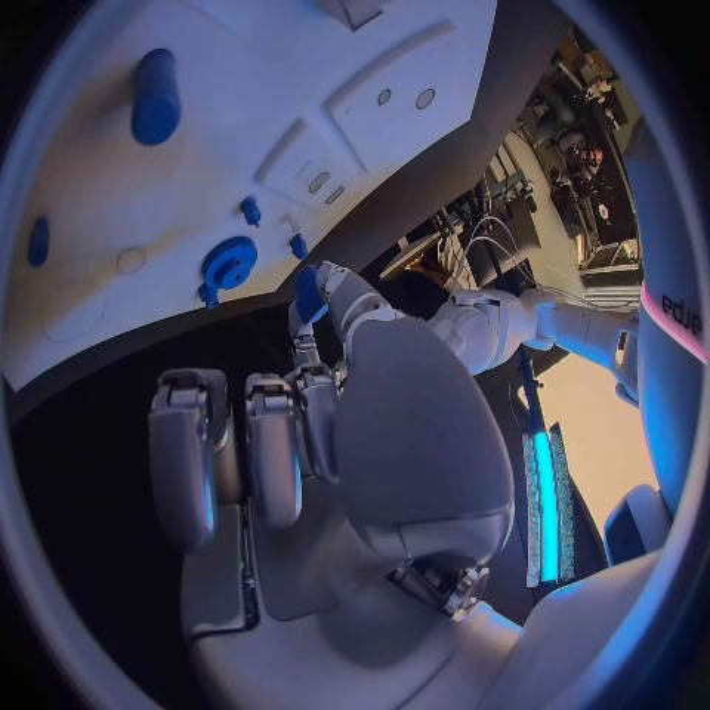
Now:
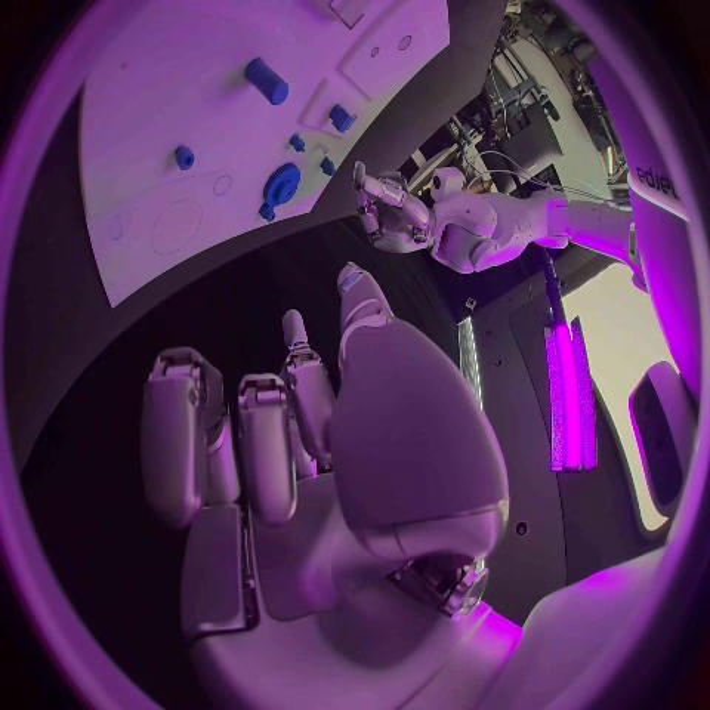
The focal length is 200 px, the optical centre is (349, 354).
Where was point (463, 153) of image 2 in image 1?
[444, 241]
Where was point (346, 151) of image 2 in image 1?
[325, 231]
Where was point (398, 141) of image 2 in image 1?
[388, 224]
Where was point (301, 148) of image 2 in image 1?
[254, 221]
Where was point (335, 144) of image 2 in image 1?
[309, 220]
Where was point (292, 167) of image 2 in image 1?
[245, 243]
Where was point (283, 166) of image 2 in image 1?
[232, 239]
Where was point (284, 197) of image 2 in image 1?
[231, 281]
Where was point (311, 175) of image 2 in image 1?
[273, 256]
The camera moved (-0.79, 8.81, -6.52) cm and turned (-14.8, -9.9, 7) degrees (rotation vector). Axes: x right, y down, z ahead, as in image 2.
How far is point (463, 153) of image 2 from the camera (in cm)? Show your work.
Same point in image 1: (444, 241)
Lens distortion: too large to triangulate
Estimated depth: about 102.3 cm
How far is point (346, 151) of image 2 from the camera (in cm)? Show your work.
Same point in image 1: (325, 231)
Lens distortion: too large to triangulate
Estimated depth: about 29.2 cm
